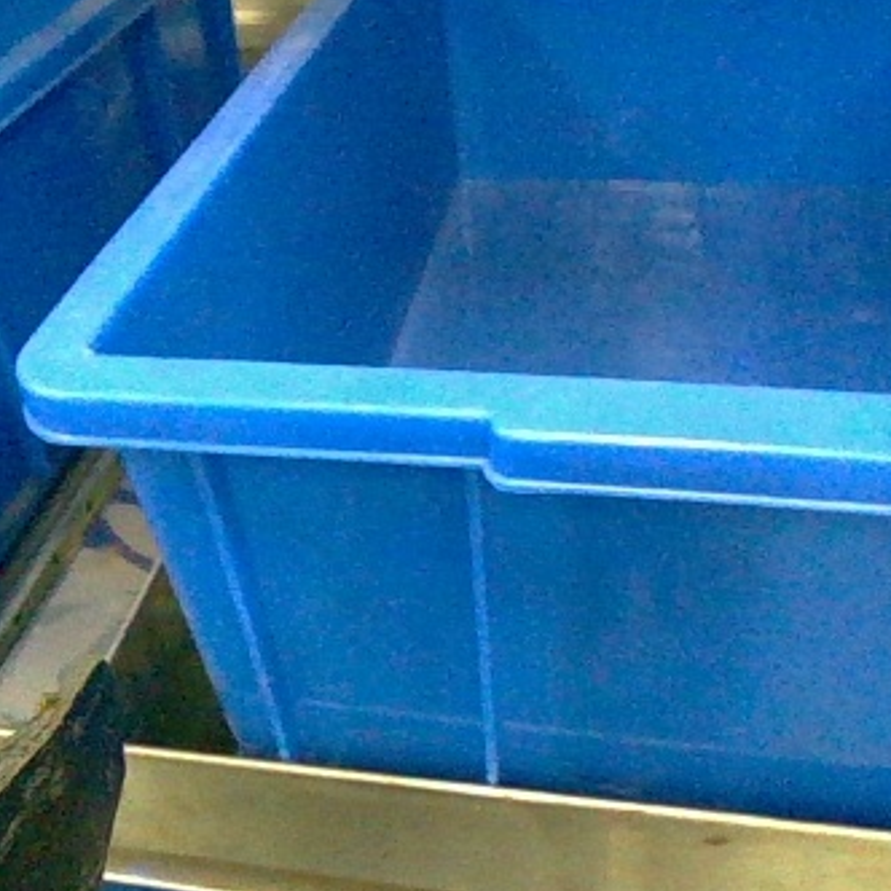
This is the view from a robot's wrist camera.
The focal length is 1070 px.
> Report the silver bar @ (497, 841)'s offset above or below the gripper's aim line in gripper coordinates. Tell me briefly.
Move the gripper 18.6 centimetres down.
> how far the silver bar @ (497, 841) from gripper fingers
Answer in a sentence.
The separation between the fingertips and the silver bar @ (497, 841) measures 24.0 centimetres.
